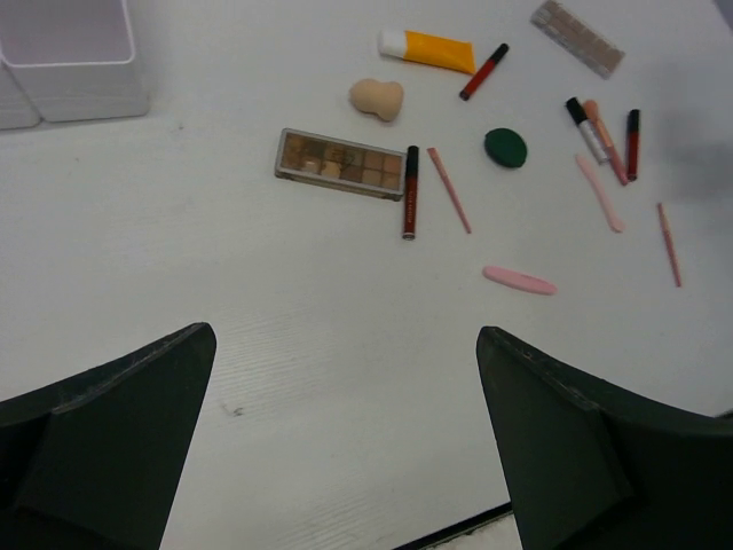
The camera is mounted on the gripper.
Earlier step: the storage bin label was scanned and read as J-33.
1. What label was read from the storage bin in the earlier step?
The storage bin label was read as J-33.
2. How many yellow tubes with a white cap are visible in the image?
There is one yellow tube with a white cap.
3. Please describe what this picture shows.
The picture shows a robot gripper's two dark fingers above assorted cosmetic items, including palettes, dark red tubes, pink sticks and a beige sponge, with white containers in a corner.
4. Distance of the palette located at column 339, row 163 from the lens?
about 446 mm
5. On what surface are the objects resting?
A white tabletop.
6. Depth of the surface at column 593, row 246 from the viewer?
about 487 mm
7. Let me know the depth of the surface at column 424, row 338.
about 415 mm
